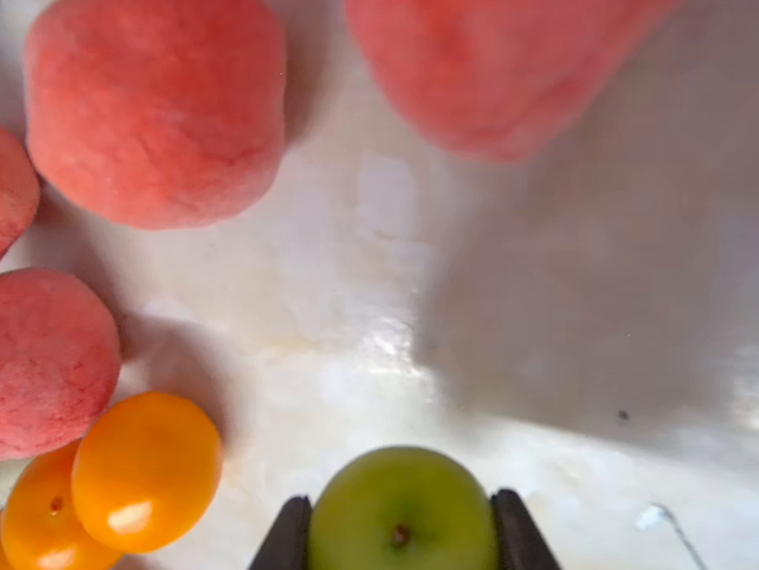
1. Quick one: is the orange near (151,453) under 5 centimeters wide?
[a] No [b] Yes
[b] Yes
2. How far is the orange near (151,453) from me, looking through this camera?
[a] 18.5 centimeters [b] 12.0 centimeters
[b] 12.0 centimeters
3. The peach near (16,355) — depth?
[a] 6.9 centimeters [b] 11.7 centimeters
[b] 11.7 centimeters
